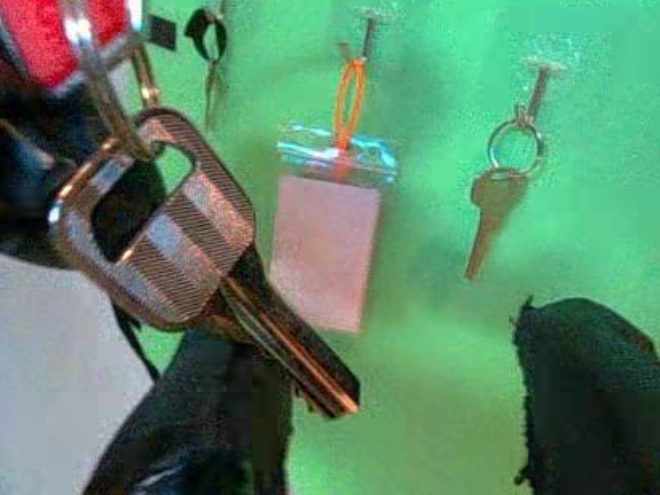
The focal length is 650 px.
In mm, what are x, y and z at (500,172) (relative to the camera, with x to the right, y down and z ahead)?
(65, -28, 242)

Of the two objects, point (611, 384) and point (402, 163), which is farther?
point (402, 163)

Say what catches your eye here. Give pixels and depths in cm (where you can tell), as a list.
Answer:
- single key (495, 201): 24.6 cm
- red-tagged keys (148, 201)
- tag card (328, 224): 29.2 cm
- black strap (211, 44): 33.3 cm

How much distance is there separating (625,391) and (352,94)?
8.91 inches

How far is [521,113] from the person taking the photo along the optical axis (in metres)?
0.231

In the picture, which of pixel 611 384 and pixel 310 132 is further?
pixel 310 132

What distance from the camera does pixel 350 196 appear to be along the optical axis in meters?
0.287

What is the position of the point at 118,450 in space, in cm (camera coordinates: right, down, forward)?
(-2.3, 2.2, 7.0)

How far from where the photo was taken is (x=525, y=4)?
223mm

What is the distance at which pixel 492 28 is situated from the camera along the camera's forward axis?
0.763ft

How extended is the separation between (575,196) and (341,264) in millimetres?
111

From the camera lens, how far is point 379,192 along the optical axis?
11.18 inches

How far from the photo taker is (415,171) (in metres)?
0.269

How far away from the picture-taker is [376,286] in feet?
0.988

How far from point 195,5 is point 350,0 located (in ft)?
0.340

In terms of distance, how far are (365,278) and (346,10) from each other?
0.117 metres

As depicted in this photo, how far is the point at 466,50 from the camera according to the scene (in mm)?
241

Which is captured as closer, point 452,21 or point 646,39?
point 646,39
